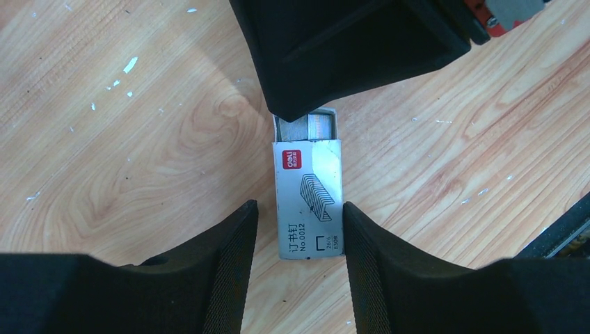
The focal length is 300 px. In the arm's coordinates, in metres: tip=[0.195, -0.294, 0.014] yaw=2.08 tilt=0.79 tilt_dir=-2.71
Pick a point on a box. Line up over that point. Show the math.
Box: pixel (306, 145)
Where the gripper would land: (298, 207)
Gap right in the picture ≈ 0.001 m
Gap up in the picture ≈ 0.031 m
Picture right, in the arm's axes = (cos(yaw), sin(yaw)) = (cos(2.08), sin(2.08)) = (-0.487, 0.873)
Picture up, in the arm's axes = (-sin(yaw), cos(yaw)) = (-0.873, -0.487)
Move = gap right * picture right + gap up * picture up = 0.001 * (-0.487, 0.873) + 0.031 * (-0.873, -0.487) = (-0.028, -0.014) m
Target = tip + move = (0.195, -0.294) + (-0.028, -0.014) = (0.167, -0.308) m
Distance to move = sqrt((-0.028)^2 + (-0.014)^2) = 0.031 m
Lined up to begin with (within 0.02 m)? 0.031 >= 0.02, so no
